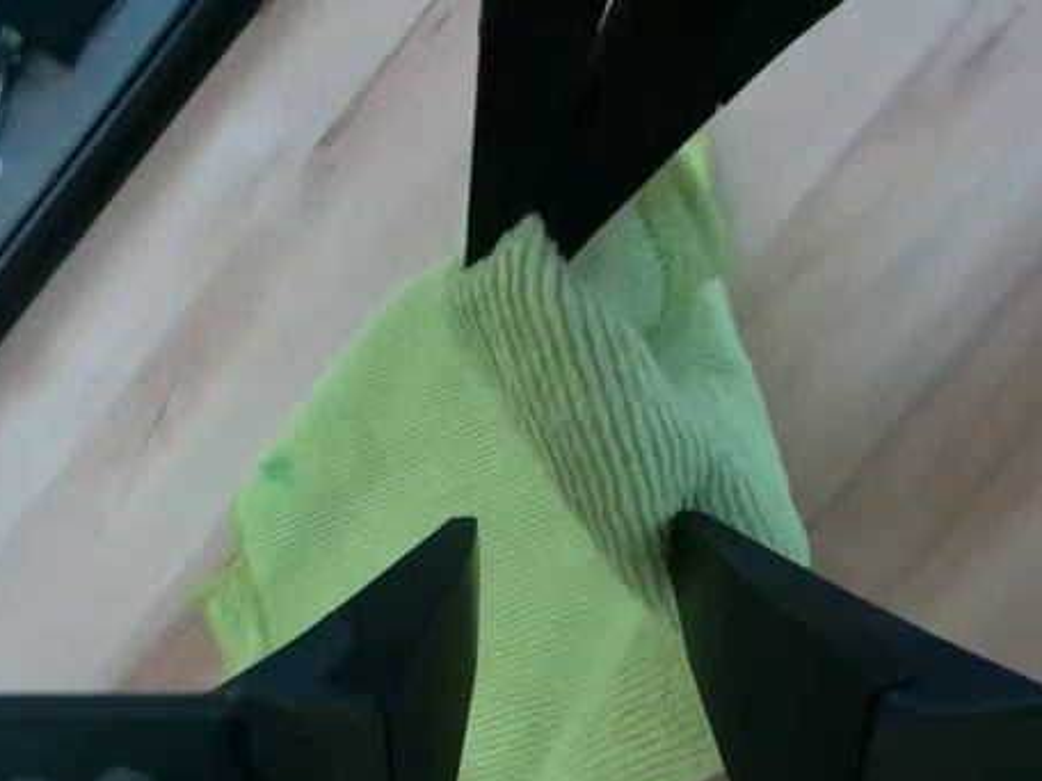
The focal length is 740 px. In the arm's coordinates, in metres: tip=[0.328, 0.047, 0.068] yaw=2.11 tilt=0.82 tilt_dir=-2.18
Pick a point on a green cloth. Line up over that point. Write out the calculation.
Green cloth: at (538, 403)
Where the gripper would land: (571, 547)
Gap right in the picture ≈ 0.002 m
Gap up in the picture ≈ 0.015 m
Picture right, in the arm's axes = (cos(yaw), sin(yaw)) = (cos(2.11), sin(2.11)) = (-0.513, 0.858)
Picture up, in the arm's axes = (-sin(yaw), cos(yaw)) = (-0.858, -0.513)
Move = gap right × picture right + gap up × picture up = 0.002 × (-0.513, 0.858) + 0.015 × (-0.858, -0.513) = (-0.014, -0.006) m
Target = tip + move = (0.328, 0.047) + (-0.014, -0.006) = (0.314, 0.041) m
Distance to move = √((-0.014)² + (-0.006)²) = 0.015 m
Lined up before moving (within 0.02 m)? 0.015 < 0.02, so yes
